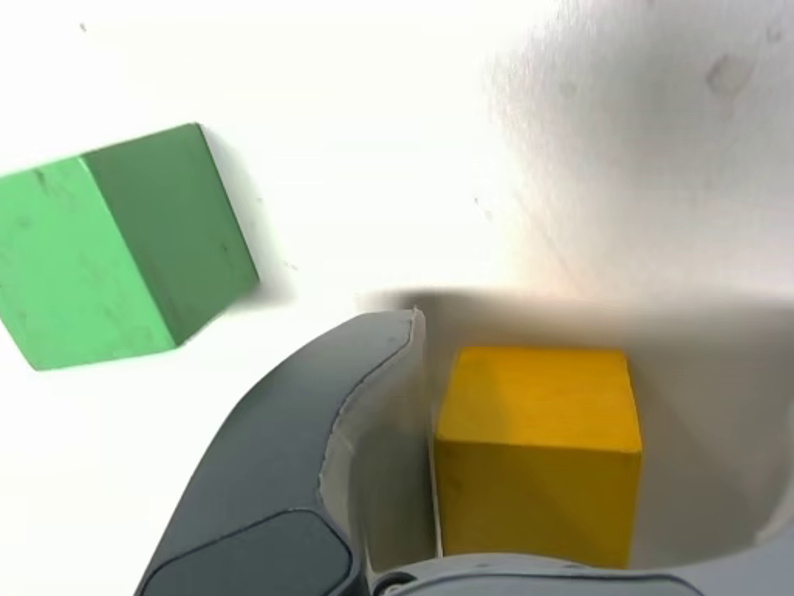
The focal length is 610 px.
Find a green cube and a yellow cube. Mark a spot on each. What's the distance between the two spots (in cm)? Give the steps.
Green cube: at (90, 250), depth ≈ 11.3 cm
Yellow cube: at (539, 455), depth ≈ 11.6 cm
Gap across the image ≈ 9.4 cm
Depth gap = 11.6 - 11.3 = 0.3 cm
Straight-line distance = √(gap across the image² + depth gap²) = √(9.4² + 0.3²) = 9.4 cm
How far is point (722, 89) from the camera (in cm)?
11.3
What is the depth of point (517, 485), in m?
0.12
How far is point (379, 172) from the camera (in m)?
0.14
